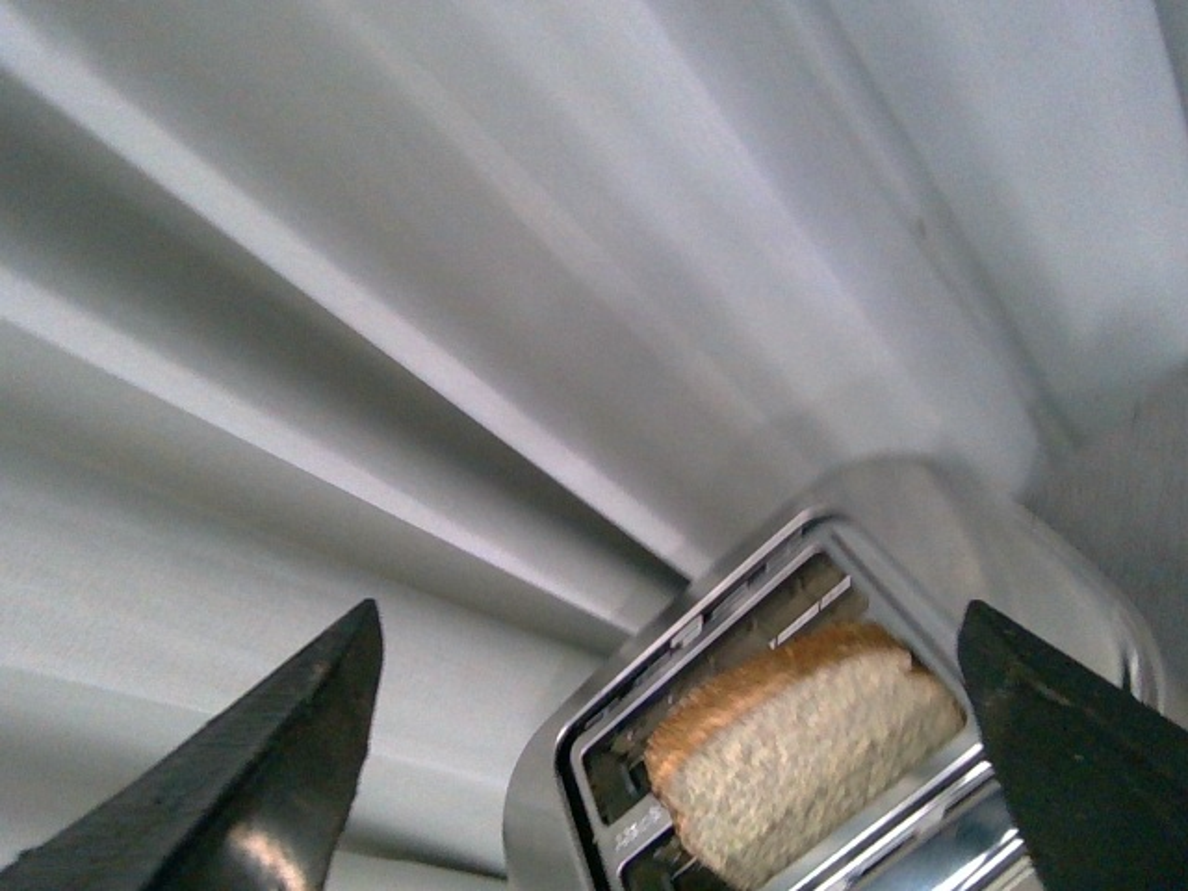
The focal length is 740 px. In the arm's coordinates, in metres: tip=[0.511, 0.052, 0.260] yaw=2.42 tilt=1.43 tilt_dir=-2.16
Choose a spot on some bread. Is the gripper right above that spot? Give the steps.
Bread: at (786, 743)
Going straight down, the gripper lands: below the image
Offset right in the image ≈ -0.063 m
Offset up in the image ≈ 0.062 m
Image right, in the arm's axes = (cos(yaw), sin(yaw)) = (cos(2.42), sin(2.42)) = (-0.751, 0.661)
Image up, in the arm's axes = (-sin(yaw), cos(yaw)) = (-0.661, -0.751)
Move = offset right × image right + offset up × image up = -0.063 × (-0.751, 0.661) + 0.062 × (-0.661, -0.751) = (0.006, -0.088) m
New position = tip + move = (0.511, 0.052) + (0.006, -0.088) = (0.517, -0.036) m
Length of the move = √(0.006² + (-0.088)²) = 0.088 m
Lined up (within 0.02 m)? 0.088 ≥ 0.02, so no
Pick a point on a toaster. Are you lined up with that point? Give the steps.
Toaster: at (893, 542)
Going straight down, the gripper lands: below the image
Offset right in the image ≈ -0.006 m
Offset up in the image ≈ 0.125 m
Image right, in the arm's axes = (cos(yaw), sin(yaw)) = (cos(2.42), sin(2.42)) = (-0.751, 0.661)
Image up, in the arm's axes = (-sin(yaw), cos(yaw)) = (-0.661, -0.751)
Move = offset right × image right + offset up × image up = -0.006 × (-0.751, 0.661) + 0.125 × (-0.661, -0.751) = (-0.078, -0.098) m
New position = tip + move = (0.511, 0.052) + (-0.078, -0.098) = (0.433, -0.046) m
Length of the move = √((-0.078)² + (-0.098)²) = 0.125 m
Lined up (within 0.02 m)? 0.125 ≥ 0.02, so no
